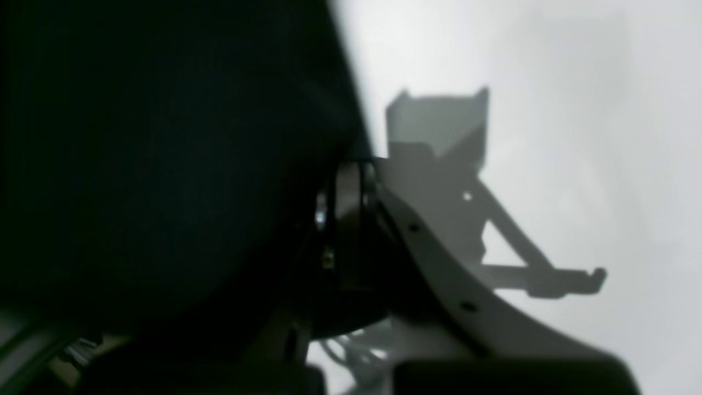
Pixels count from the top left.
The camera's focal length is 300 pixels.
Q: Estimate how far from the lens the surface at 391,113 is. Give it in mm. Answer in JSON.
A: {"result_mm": 112}
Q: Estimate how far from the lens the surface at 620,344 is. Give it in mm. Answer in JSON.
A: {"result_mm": 128}
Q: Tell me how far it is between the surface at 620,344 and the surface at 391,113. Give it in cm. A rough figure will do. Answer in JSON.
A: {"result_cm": 14}
